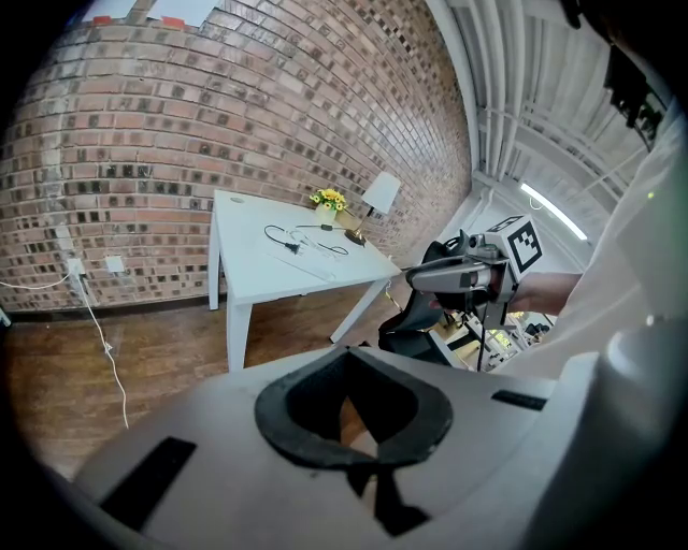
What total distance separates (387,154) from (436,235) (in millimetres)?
2927

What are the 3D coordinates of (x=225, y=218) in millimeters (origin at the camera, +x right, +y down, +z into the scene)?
(-382, -160, 435)

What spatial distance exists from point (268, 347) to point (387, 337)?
74.6 centimetres

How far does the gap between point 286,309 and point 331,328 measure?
40.1cm

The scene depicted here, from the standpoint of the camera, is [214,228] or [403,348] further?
[403,348]

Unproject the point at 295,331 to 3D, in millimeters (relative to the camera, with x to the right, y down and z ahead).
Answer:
(-365, 457, 1109)

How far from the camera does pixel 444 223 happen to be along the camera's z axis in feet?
10.23

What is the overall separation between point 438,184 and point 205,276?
8.165 feet

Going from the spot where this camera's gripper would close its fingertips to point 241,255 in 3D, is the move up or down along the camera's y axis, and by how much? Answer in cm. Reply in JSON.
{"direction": "up", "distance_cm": 8.7}

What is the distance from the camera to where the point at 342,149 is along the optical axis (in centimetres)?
79.9

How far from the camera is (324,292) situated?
5.274ft

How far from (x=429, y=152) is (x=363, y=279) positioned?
4.894 ft

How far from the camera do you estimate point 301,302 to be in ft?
4.45

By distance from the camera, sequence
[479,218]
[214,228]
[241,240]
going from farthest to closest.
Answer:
[479,218], [214,228], [241,240]

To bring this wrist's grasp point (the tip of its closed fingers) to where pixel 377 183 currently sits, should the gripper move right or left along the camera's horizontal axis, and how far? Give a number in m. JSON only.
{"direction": "right", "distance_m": 0.151}

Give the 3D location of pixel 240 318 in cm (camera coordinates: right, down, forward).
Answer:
(-26.1, 12.4, 35.4)

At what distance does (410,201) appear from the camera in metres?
1.64

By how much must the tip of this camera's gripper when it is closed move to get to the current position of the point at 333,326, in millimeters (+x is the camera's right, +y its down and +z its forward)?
(-105, 435, 1223)

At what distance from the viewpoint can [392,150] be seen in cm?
100.6

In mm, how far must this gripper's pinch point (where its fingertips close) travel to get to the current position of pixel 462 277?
160

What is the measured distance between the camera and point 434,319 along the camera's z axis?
3.340 ft

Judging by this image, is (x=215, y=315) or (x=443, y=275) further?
(x=215, y=315)

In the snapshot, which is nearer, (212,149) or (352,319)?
(212,149)

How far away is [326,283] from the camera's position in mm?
457

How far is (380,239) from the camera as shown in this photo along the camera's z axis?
70.55 inches

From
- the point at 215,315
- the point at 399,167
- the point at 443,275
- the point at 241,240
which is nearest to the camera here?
the point at 443,275

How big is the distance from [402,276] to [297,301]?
7.845 feet
